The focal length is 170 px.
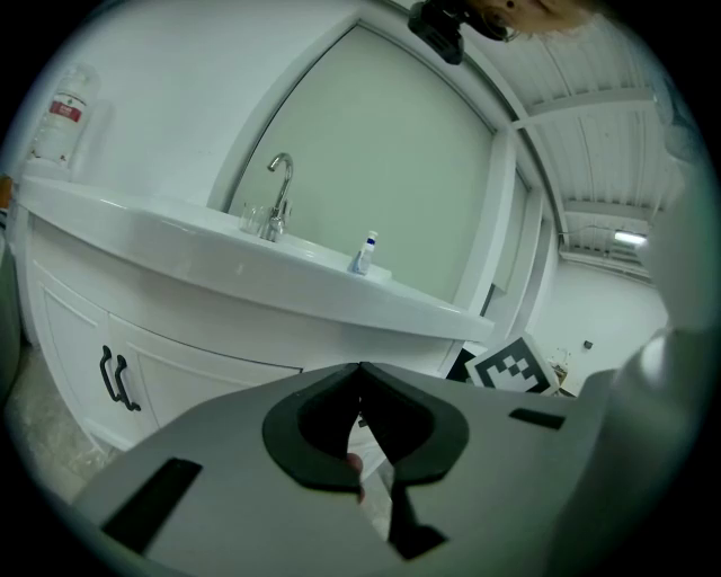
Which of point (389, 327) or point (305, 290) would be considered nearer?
point (305, 290)

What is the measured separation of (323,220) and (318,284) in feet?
2.289

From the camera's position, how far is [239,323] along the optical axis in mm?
165

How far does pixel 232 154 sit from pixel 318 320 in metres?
0.727

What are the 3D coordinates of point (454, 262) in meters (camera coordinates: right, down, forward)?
(0.724, -0.181, 1.170)

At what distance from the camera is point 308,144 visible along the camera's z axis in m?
0.641

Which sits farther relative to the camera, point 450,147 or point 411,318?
point 450,147

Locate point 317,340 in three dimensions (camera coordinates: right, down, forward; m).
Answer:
(-0.051, 0.069, 0.204)

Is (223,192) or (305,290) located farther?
(223,192)

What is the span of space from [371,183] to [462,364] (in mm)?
887

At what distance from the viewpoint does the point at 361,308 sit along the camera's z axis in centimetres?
17.4

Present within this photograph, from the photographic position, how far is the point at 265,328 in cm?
17.7

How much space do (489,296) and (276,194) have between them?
2376mm

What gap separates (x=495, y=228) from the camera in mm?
1073

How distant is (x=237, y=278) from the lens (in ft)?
0.409

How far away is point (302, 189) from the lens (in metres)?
0.692

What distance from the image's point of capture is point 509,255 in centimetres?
153.7

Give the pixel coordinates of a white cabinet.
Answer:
(68, 328)
